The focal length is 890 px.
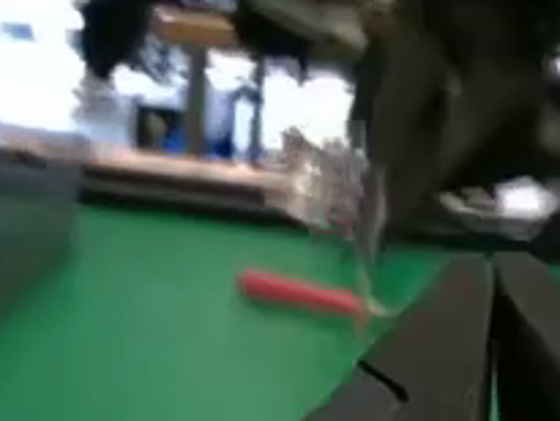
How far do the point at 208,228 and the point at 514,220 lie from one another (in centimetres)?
26.6

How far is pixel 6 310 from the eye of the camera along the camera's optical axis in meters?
0.58

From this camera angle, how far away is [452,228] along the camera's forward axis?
2.485 feet

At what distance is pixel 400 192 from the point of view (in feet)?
0.91

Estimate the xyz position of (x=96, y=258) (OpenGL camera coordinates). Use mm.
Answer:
(-129, -33, -667)

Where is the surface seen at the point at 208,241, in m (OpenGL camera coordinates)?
(-0.053, -0.024, -0.721)

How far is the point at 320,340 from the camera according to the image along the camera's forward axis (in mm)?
572

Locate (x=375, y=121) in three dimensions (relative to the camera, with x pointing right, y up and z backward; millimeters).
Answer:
(32, 29, -288)

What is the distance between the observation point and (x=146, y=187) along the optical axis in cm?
79.5

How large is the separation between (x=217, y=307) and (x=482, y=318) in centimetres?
52.7

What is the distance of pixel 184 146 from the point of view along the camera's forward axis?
7.237 feet

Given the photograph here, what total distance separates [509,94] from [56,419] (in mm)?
295

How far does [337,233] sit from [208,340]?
22.2 cm

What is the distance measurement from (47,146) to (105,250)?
3.61 inches

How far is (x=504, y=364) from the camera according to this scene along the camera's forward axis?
0.294 feet

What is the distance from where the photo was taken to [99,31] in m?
3.81

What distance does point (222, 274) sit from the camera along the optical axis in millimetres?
657
